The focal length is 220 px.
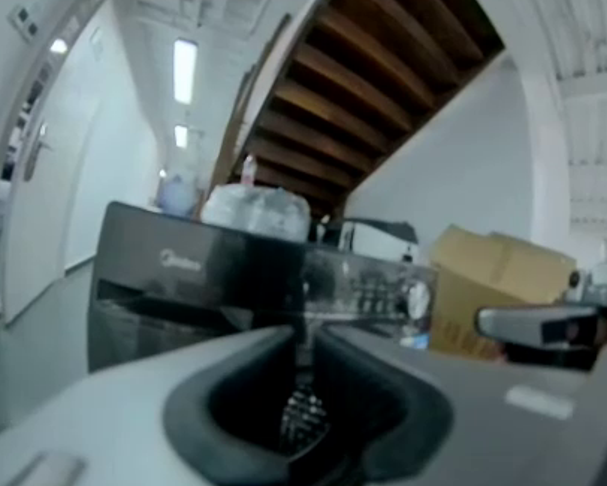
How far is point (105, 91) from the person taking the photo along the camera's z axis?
126.3cm

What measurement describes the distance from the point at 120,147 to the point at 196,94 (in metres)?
1.27

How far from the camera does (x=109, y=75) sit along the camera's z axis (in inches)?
47.44

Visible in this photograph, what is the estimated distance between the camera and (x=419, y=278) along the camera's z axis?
39.5 centimetres

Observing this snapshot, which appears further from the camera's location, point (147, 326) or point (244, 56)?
point (244, 56)

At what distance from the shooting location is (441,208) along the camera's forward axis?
1.56m

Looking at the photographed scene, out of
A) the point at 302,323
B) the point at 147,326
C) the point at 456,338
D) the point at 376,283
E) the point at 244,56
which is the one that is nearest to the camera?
the point at 147,326

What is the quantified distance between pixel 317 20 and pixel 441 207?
152.9cm

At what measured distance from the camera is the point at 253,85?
1653mm

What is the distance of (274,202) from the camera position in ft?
3.88

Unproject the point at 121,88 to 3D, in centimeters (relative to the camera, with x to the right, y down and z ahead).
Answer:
(-176.9, -144.7, 150.2)

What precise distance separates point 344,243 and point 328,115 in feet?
3.10

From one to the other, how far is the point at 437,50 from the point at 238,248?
1858 millimetres

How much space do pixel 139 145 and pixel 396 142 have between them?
3.43 meters

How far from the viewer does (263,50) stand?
55.45 inches

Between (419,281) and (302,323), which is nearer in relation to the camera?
(302,323)

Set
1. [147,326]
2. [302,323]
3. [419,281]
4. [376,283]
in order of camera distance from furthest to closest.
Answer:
[419,281], [376,283], [302,323], [147,326]

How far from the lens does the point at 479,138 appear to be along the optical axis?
128.7cm

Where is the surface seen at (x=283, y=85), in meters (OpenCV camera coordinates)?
(-0.133, -1.047, 1.285)

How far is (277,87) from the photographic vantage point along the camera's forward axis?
126.5 cm

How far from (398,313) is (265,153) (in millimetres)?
1685

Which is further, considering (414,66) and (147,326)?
(414,66)

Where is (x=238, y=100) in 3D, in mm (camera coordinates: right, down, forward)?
(-596, -1290, 1762)
